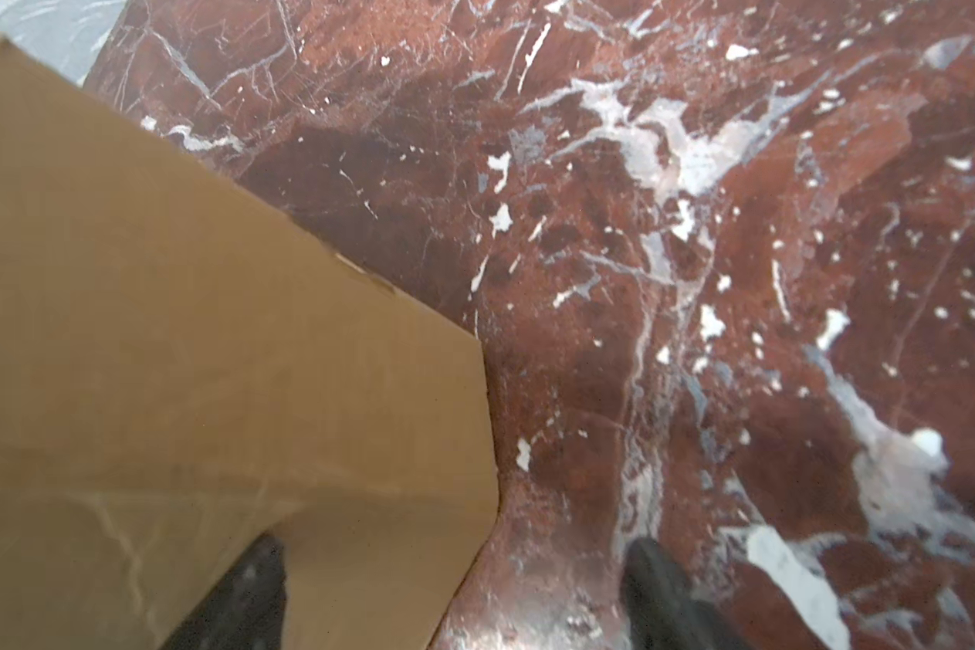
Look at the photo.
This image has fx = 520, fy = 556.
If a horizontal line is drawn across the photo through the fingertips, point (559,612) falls below it.
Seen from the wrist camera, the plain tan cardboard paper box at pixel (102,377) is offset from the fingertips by 4.6cm to the left.
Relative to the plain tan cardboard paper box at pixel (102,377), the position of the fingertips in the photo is lower.
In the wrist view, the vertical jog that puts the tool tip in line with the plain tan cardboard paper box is 4.2cm up.
